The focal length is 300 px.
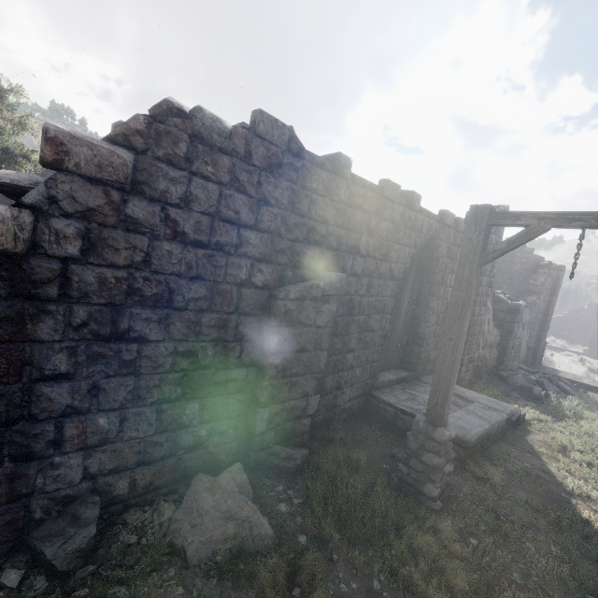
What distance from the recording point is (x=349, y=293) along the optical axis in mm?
6043

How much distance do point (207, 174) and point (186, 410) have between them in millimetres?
3142

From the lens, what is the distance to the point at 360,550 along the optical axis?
12.6 ft

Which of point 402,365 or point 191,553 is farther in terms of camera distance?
point 402,365

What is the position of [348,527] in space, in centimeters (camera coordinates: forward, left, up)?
(383, -64, -292)

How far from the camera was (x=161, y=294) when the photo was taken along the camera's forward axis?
361 cm

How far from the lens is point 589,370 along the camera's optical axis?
3538 centimetres

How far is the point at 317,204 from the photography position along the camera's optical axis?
16.3ft

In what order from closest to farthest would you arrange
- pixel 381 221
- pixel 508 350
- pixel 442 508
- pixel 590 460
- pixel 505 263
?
pixel 442 508 → pixel 381 221 → pixel 590 460 → pixel 508 350 → pixel 505 263

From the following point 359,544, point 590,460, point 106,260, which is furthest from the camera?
point 590,460

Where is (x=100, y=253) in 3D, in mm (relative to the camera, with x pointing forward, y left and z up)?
(3119, 2071, 473)

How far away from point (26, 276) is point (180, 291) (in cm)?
144

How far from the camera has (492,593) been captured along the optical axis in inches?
139

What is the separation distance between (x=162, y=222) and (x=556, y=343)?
2243 inches

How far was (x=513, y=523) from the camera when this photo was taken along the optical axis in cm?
475

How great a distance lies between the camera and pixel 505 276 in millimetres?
22891

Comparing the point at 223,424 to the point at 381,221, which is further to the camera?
the point at 381,221

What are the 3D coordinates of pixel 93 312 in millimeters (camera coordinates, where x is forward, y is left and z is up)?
(3180, 2181, -144)

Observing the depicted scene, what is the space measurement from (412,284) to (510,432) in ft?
15.2

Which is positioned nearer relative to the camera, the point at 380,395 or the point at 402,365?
the point at 380,395

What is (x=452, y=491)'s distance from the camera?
526cm

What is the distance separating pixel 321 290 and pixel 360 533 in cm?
341

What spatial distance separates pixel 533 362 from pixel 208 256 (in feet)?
83.1
